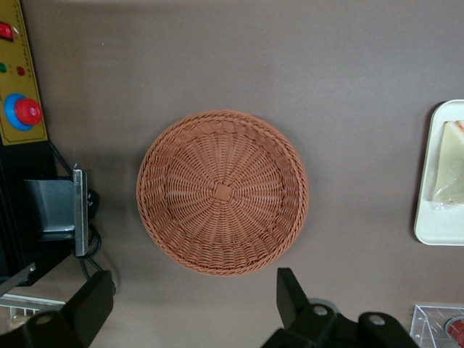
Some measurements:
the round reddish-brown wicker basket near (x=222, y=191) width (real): 11 inches
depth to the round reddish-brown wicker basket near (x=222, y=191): 20 inches
